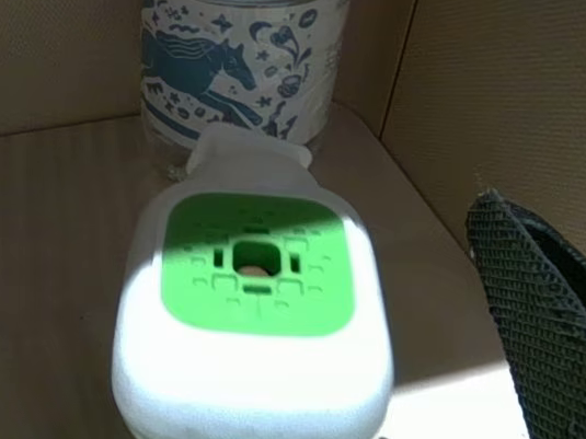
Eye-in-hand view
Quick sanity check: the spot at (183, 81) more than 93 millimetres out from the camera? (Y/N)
Y
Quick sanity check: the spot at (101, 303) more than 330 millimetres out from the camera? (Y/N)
N
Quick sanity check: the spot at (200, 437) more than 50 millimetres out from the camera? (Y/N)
Y
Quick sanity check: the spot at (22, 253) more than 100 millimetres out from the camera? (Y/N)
Y
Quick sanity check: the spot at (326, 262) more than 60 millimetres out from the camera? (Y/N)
Y
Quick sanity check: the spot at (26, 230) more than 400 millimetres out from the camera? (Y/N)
N
